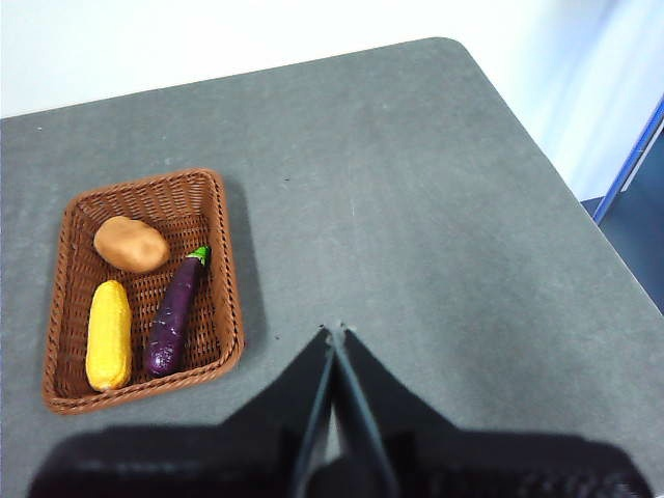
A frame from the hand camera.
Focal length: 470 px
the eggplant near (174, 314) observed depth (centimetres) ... 49.4
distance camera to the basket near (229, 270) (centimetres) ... 51.2
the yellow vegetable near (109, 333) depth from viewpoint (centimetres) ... 48.2
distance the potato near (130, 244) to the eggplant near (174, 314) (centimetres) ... 10.1
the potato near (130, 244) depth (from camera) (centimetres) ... 52.5
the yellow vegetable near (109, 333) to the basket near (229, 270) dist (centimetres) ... 13.5
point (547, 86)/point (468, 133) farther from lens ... point (547, 86)
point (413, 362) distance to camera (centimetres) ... 51.1
